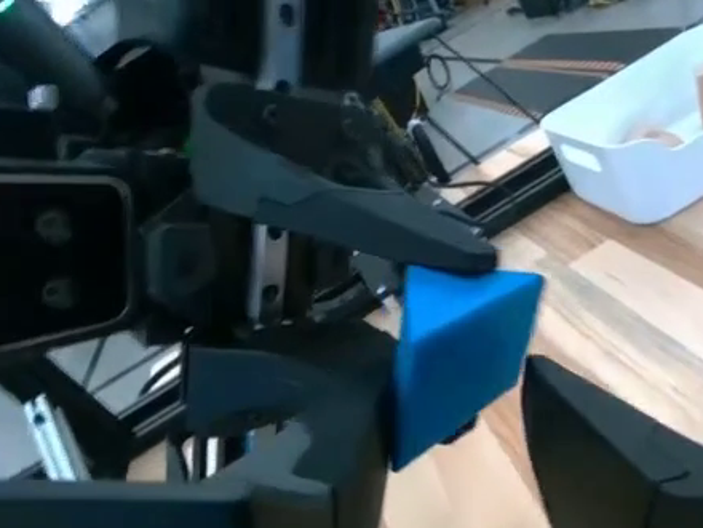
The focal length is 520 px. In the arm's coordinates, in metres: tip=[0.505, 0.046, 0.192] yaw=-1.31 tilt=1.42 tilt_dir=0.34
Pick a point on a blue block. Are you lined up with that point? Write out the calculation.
Blue block: at (470, 314)
Going straight down, the gripper lands at: (461, 379)
Offset right in the image ≈ 0.010 m
Offset up in the image ≈ -0.009 m, after correcting for the viewing angle (in raw pixels, the point is above the landing spot)
Image right, in the arm's axes = (cos(yaw), sin(yaw)) = (cos(-1.31), sin(-1.31)) = (0.258, -0.966)
Image up, in the arm's axes = (-sin(yaw), cos(yaw)) = (0.966, 0.258)
Move = offset right * image right + offset up * image up = 0.010 * (0.258, -0.966) + (-0.009) * (0.966, 0.258) = (-0.006, -0.012) m
Goal = tip + move = (0.505, 0.046) + (-0.006, -0.012) = (0.499, 0.034) m
Distance to move = sqrt((-0.006)^2 + (-0.012)^2) = 0.013 m
Lined up (within 0.02 m)? 0.013 < 0.02, so yes
